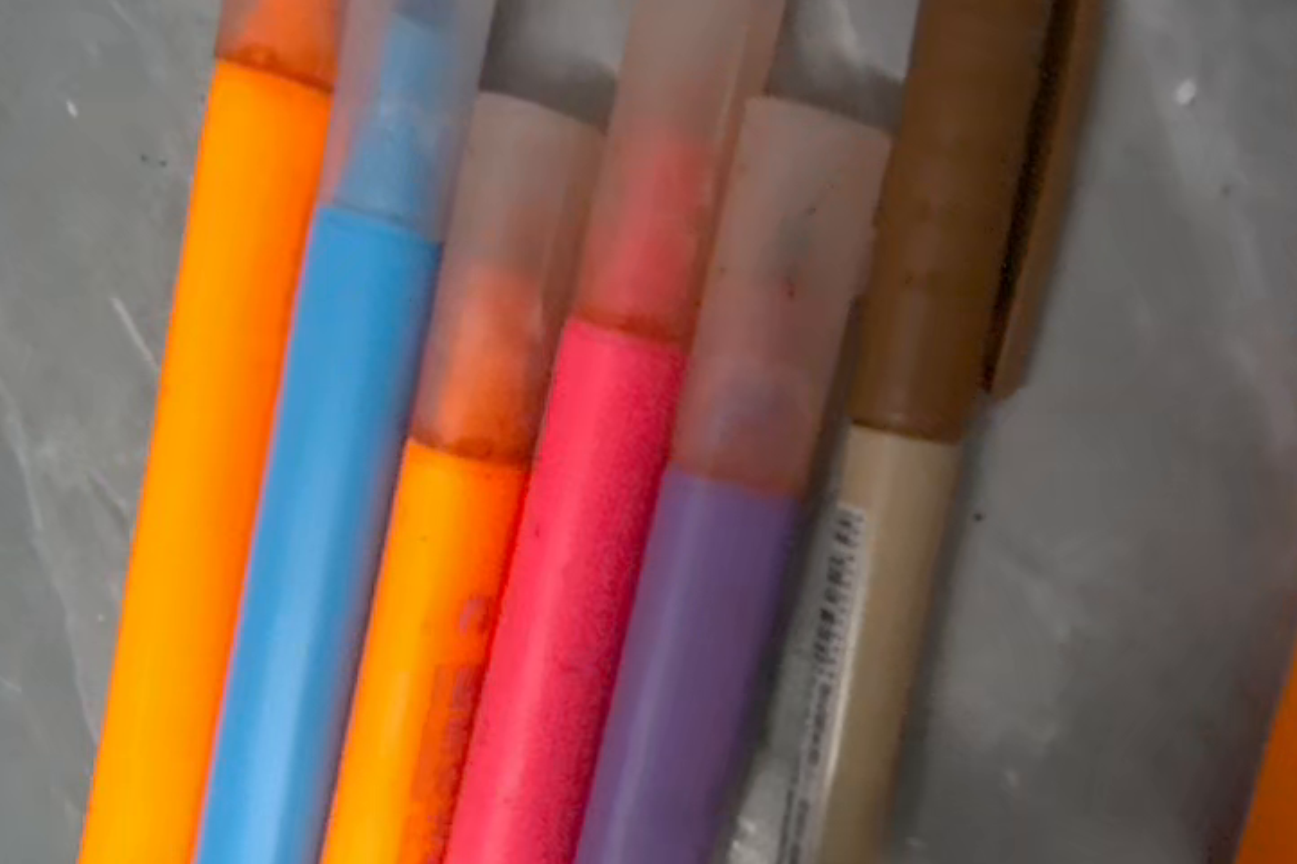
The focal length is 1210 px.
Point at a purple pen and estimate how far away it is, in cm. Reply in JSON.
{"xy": [794, 229], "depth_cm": 12.1}
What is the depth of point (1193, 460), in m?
0.127
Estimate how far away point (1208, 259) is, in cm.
12.4
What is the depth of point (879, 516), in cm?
12.6
